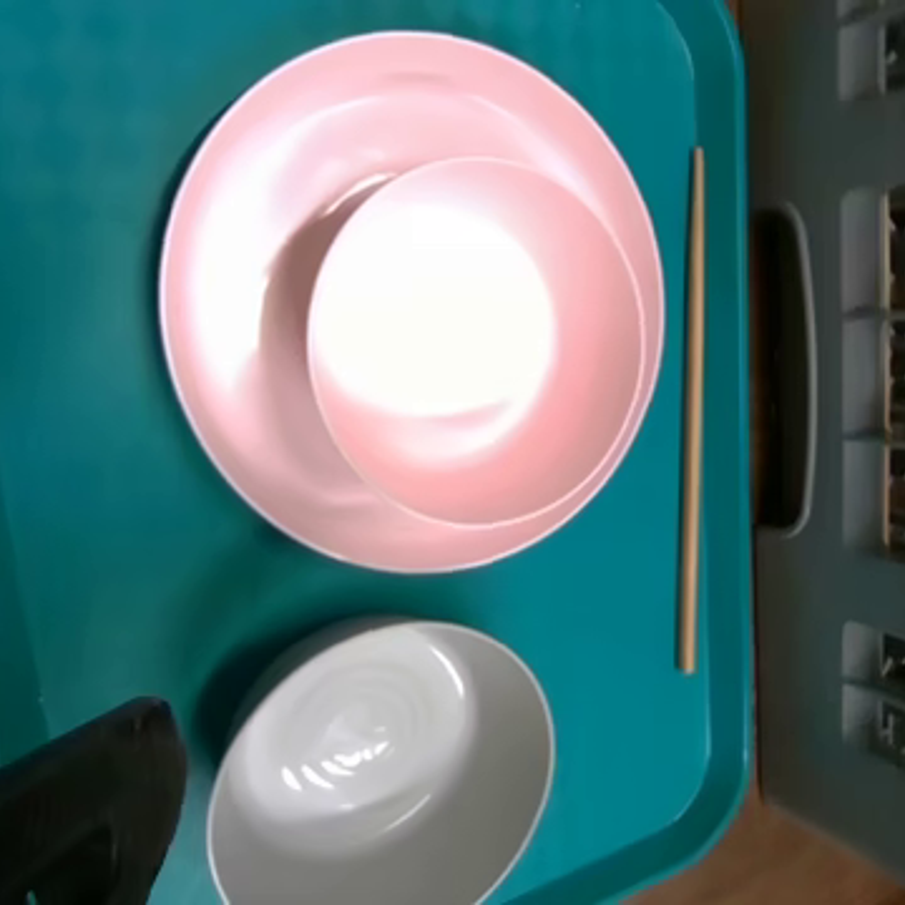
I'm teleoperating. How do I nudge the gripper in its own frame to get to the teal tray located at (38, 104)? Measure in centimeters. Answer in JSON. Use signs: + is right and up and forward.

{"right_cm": -15.8, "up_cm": 6.0, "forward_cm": 18.8}

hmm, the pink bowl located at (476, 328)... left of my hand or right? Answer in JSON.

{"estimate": "left"}

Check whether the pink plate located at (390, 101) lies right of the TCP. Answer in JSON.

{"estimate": false}

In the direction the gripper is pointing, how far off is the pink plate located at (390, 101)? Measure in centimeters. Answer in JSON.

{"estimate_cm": 23.5}

